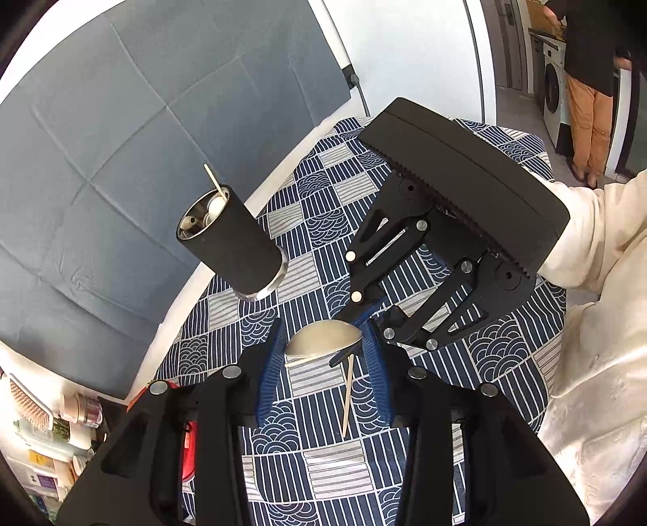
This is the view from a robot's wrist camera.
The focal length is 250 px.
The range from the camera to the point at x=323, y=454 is 23.2 cm.
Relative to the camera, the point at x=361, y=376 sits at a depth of 27.7 cm.
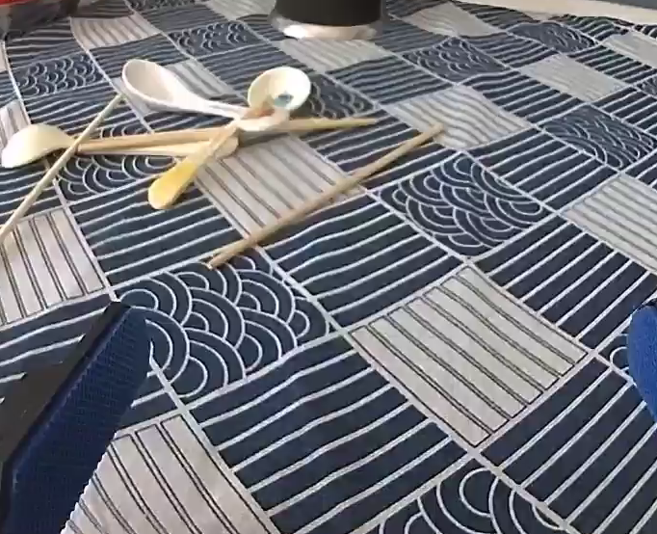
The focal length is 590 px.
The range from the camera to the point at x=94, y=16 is 52.5 cm.
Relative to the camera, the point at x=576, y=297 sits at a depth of 26.2 cm.
